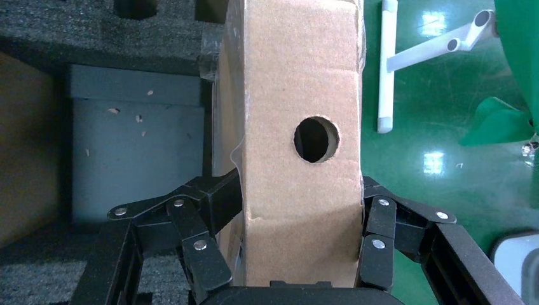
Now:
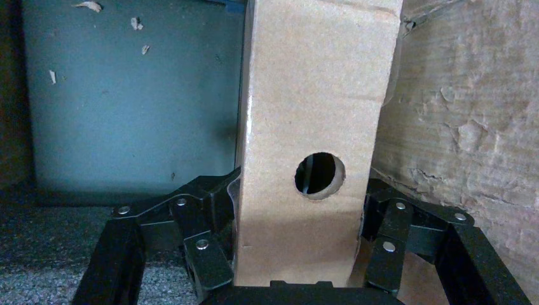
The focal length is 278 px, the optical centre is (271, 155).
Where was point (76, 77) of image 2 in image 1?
[102, 152]
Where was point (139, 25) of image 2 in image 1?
[140, 119]
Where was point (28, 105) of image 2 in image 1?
[72, 170]
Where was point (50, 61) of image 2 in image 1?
[86, 143]
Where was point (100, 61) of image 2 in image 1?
[116, 142]
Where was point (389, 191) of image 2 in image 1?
on the gripper
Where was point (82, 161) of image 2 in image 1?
[102, 203]
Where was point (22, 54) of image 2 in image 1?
[71, 140]
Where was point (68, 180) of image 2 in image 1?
[93, 215]
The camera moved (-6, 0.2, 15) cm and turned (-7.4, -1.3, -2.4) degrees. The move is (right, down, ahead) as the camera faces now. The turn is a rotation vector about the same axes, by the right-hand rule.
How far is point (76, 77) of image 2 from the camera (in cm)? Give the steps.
In image 1: (102, 152)
Lens distortion: small
With the camera's turn undone = (102, 152) rotated by (7.4, 1.3, 2.4) degrees = (110, 109)
Shift in x = 110 - 76 = 34 px
Pixels from centre = 110 - 271 = -161 px
Depth = (focal length * move right - pixels from centre * move ahead) / shift = (278 * (-6) - (-161) * 15) / 34 = (-1668 - (-2415)) / 34 = 747 / 34 = 22.0 cm
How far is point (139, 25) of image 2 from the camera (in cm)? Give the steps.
In image 1: (140, 119)
Lens distortion: small
With the camera's turn undone = (140, 119) rotated by (7.4, 1.3, 2.4) degrees = (147, 77)
Shift in y = 77 - 25 = 52 px
Pixels from centre = 77 - 155 = -78 px
Depth = (focal length * move down - pixels from centre * move ahead) / shift = (278 * 0.2 - (-78) * 15) / 52 = (55.6 - (-1170)) / 52 = 1225.6 / 52 = 23.6 cm
